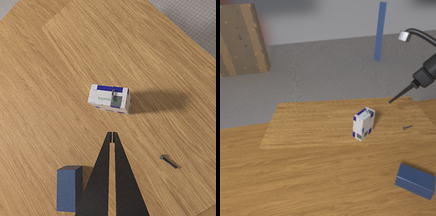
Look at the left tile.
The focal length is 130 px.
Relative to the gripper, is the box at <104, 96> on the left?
Yes.
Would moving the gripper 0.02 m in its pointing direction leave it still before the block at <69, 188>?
Yes.
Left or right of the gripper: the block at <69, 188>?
Left.
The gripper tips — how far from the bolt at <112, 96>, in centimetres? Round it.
9 cm.
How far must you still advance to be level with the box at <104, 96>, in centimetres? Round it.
9 cm.
